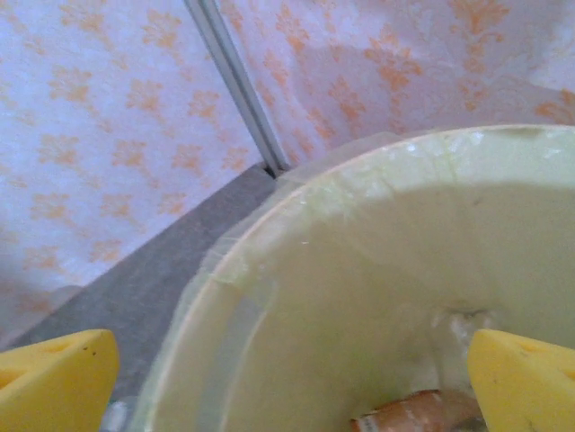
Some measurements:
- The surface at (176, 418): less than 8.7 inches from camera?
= Yes.
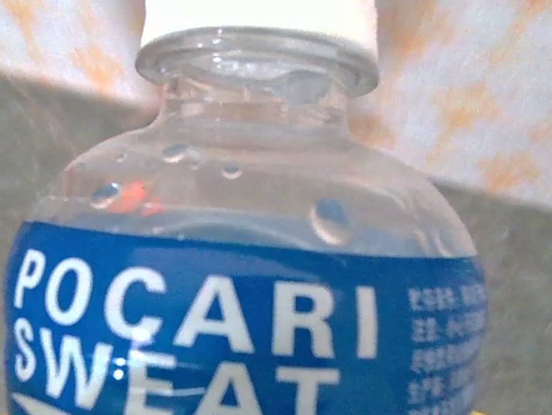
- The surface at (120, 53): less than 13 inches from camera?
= No.
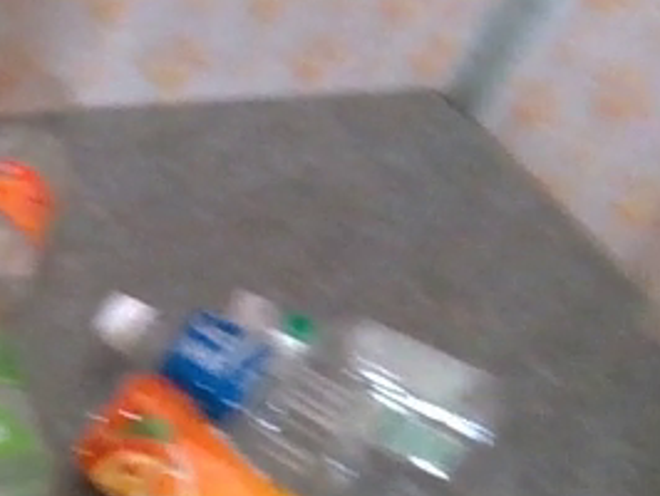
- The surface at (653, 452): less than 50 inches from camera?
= Yes.
